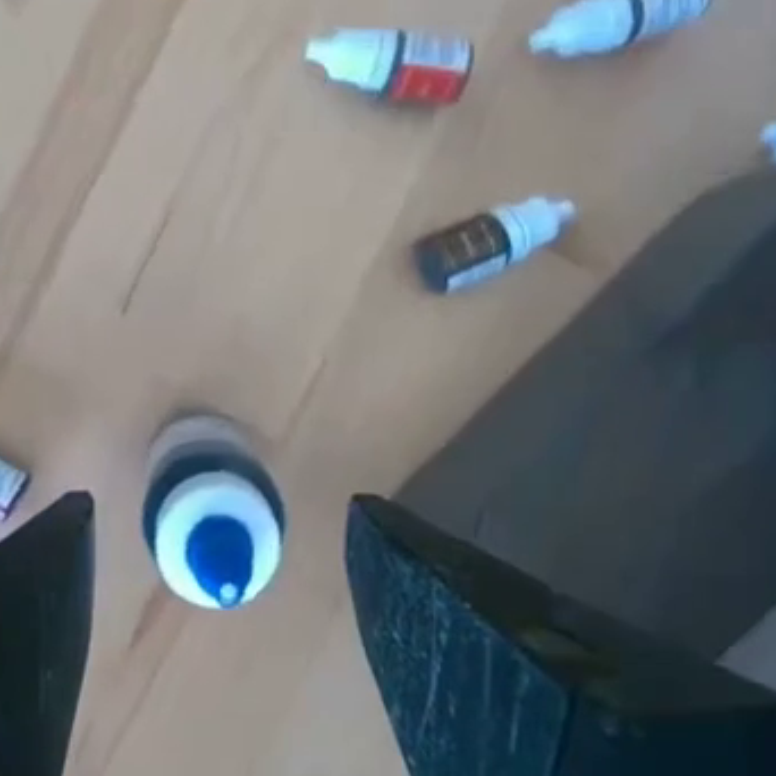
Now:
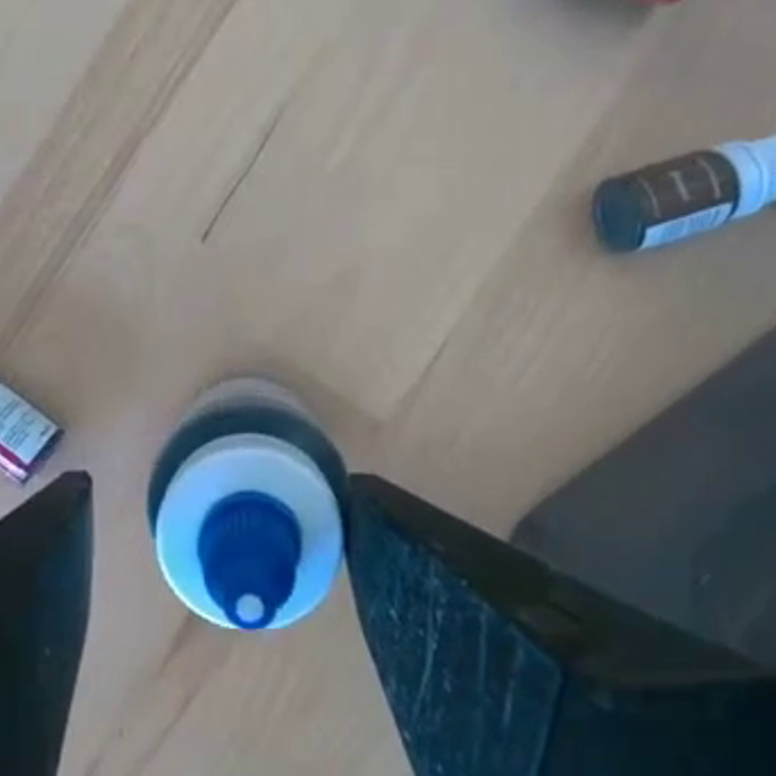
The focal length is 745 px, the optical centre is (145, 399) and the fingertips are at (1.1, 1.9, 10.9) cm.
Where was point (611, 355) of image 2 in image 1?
[441, 368]
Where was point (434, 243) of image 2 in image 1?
[301, 295]
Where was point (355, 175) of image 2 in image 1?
[235, 247]
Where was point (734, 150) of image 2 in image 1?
[503, 213]
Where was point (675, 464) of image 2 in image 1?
[499, 443]
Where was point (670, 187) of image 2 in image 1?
[460, 245]
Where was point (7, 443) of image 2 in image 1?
out of view
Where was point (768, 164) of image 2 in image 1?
[526, 222]
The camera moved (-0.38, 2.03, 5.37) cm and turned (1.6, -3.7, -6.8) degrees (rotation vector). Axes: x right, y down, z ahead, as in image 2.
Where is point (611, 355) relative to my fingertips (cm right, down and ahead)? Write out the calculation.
Same point in image 1: (441, 368)
Lens distortion: small
Corrected for the turn = (441, 368) rotated by (-1.6, 3.7, 6.8) degrees = (499, 427)
Parallax in x = 499 - 611 = -112 px
Pixels from centre = 499 - 145 = 354 px
Depth = (focal length · move right - pixels from centre · move ahead) / parallax = (745 · (-0.38) - 354 · 5.37) / (-112) = (-283.1 - 1900.98) / (-112) = -2184.08 / (-112) = 19.5 cm
Right of the camera = (x - centre x) · depth / focal length = (611 - 145) · 19.5 / 745 = 12.2 cm
Down from the camera = (y - centre y) · depth / focal length = (355 - 399) · 19.5 / 745 = -1.2 cm
Offset = (right, down, depth) - fingertips = (12.2, -1.2, 19.5) - (1.1, 1.9, 10.9) = (11.1, -3.1, 8.6) cm
Between the fingers? no
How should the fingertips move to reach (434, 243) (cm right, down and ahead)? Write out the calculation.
Same point in image 1: (301, 295)
Lens distortion: small
Corrected for the turn = (301, 295) rotated by (-1.6, 3.7, 6.8) degrees = (362, 337)
Parallax in y = 337 - 243 = 94 px
Pixels from centre = 337 - 399 = -62 px
Depth = (focal length · move down - pixels from centre · move ahead) / parallax = (745 · 2.03 - (-62) · 5.37) / 94 = (1512.35 - (-332.94)) / 94 = 1845.29 / 94 = 19.6 cm
Right of the camera = (x - centre x) · depth / focal length = (434 - 145) · 19.6 / 745 = 7.6 cm
Down from the camera = (y - centre y) · depth / focal length = (243 - 399) · 19.6 / 745 = -4.1 cm
Offset = (right, down, depth) - fingertips = (7.6, -4.1, 19.6) - (1.1, 1.9, 10.9) = (6.5, -6.0, 8.7) cm
Between the fingers? no
